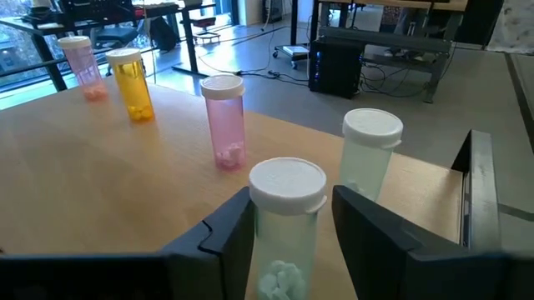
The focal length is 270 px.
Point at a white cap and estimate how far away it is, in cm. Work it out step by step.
Location: (286, 178)
Edges: (249, 186), (324, 186)
Apparent size = 324 - 249 = 75 px
Real size ≈ 2.4 cm
Distance = focal length · real size / apparent size = 270 · 2.4 / 75 = 8.6 cm
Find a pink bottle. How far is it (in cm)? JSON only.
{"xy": [223, 87], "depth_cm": 16.1}
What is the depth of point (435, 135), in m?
2.13
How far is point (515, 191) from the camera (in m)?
1.65
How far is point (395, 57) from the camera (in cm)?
278.1
